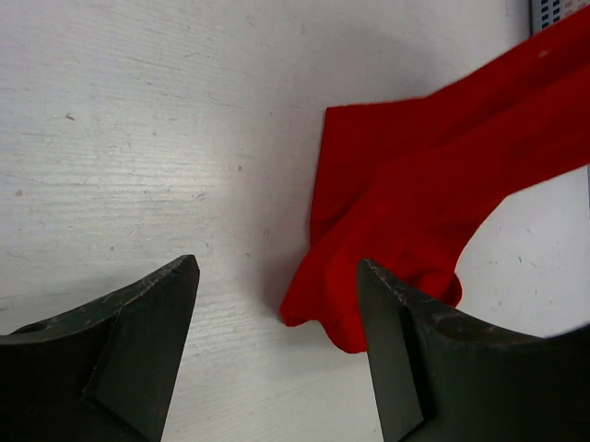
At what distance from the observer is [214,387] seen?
214 millimetres

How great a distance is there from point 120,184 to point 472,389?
18.2cm

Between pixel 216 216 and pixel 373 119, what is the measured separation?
15.3 cm

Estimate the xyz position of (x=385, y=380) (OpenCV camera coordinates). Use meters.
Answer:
(0.028, 0.045, 0.104)

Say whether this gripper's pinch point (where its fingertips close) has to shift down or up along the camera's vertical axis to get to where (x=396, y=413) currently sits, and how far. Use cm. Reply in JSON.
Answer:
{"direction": "down", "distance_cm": 3.3}

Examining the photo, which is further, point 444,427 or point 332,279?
point 332,279

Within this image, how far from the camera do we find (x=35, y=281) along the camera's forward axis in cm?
16.6

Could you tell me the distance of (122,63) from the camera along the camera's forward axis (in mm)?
190

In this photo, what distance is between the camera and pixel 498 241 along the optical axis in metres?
0.42

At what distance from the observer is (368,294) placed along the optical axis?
12.7cm

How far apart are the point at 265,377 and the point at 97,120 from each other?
18.1cm

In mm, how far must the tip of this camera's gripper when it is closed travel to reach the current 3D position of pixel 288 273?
99

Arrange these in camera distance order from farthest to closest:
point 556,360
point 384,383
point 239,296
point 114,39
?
point 239,296 > point 114,39 > point 384,383 > point 556,360

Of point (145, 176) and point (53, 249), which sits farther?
point (145, 176)

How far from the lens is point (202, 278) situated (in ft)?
0.70

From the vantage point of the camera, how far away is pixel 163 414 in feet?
0.37

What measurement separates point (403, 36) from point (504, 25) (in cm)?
21.7

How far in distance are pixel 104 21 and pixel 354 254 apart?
0.20 m

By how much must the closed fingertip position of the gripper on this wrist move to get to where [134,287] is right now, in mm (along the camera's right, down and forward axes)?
(-40, 2, -43)

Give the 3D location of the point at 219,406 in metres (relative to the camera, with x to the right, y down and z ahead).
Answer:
(-0.041, 0.109, 0.216)

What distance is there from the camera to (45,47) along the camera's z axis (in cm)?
17.0

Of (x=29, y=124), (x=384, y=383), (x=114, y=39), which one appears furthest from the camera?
(x=114, y=39)

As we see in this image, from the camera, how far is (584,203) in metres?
0.59

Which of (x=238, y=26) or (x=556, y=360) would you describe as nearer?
(x=556, y=360)

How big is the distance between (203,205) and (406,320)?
6.04 inches

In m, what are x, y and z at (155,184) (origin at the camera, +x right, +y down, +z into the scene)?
(-0.073, -0.022, 0.198)

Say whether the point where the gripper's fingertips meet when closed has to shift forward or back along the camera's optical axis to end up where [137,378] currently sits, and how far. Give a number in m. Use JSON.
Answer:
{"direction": "back", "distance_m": 0.056}
